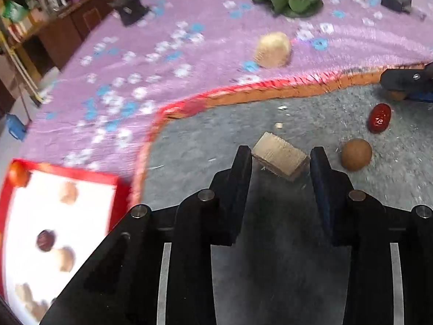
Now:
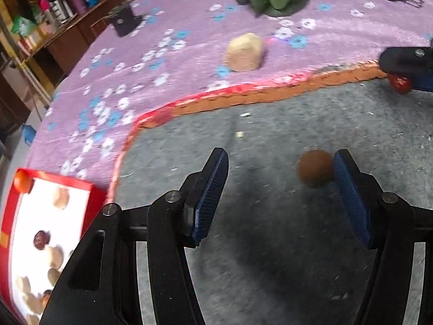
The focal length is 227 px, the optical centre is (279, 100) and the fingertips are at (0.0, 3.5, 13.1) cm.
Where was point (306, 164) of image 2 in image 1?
[350, 151]
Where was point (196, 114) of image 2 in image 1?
[232, 105]
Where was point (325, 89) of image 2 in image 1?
[352, 88]
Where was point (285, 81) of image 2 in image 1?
[316, 79]
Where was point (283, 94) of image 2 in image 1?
[315, 90]
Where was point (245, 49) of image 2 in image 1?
[277, 47]
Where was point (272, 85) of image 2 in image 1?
[304, 82]
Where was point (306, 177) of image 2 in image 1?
[350, 163]
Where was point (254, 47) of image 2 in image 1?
[285, 45]
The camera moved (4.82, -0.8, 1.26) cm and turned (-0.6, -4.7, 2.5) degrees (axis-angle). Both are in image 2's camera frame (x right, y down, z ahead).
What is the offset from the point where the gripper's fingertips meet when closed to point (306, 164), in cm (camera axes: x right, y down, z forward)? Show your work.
Same point in image 1: (350, 151)
Lens distortion: small
With the camera's turn undone = (350, 151) rotated by (0.6, 4.7, -2.5) degrees = (373, 146)
Parallax in x = 373 - 306 = 67 px
Pixels from centre = 373 - 279 = 94 px
Depth = (focal length · move right - pixels from centre · move ahead) / parallax = (227 · 4.82 - 94 · 1.26) / 67 = (1094.14 - 118.44) / 67 = 975.7 / 67 = 14.6 cm
Right of the camera = (x - centre x) · depth / focal length = (306 - 279) · 14.6 / 227 = 1.7 cm
Down from the camera = (y - centre y) · depth / focal length = (164 - 100) · 14.6 / 227 = 4.1 cm
From the fingertips = (right, down, depth) - fingertips = (1.7, 4.1, 14.6) - (0.0, 3.5, 13.1) = (1.7, 0.6, 1.5) cm
Between the fingers? maybe
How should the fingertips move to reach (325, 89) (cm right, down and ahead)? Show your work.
Same point in image 1: (352, 88)
Lens distortion: small
With the camera's turn undone = (352, 88) rotated by (0.6, 4.7, -2.5) degrees = (373, 82)
Parallax in x = 373 - 325 = 48 px
Pixels from centre = 373 - 279 = 94 px
Depth = (focal length · move right - pixels from centre · move ahead) / parallax = (227 · 4.82 - 94 · 1.26) / 48 = (1094.14 - 118.44) / 48 = 975.7 / 48 = 20.3 cm
Right of the camera = (x - centre x) · depth / focal length = (325 - 279) · 20.3 / 227 = 4.1 cm
Down from the camera = (y - centre y) · depth / focal length = (89 - 100) · 20.3 / 227 = -1.0 cm
From the fingertips = (right, down, depth) - fingertips = (4.1, -1.0, 20.3) - (0.0, 3.5, 13.1) = (4.1, -4.5, 7.2) cm
Between the fingers? no
